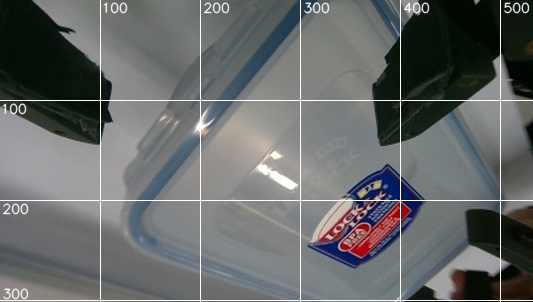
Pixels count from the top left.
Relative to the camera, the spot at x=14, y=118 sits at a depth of 12.5 centimetres.
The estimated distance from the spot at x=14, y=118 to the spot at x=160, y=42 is 7.5 centimetres.
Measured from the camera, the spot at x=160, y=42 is 13.1 centimetres away.
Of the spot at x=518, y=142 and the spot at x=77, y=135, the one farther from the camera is the spot at x=518, y=142.
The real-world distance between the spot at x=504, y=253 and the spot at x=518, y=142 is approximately 18.1 centimetres.
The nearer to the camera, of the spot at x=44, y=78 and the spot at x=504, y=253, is the spot at x=44, y=78.
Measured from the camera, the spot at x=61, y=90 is 7.1 centimetres away.
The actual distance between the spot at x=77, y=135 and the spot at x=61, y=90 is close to 1.5 centimetres.
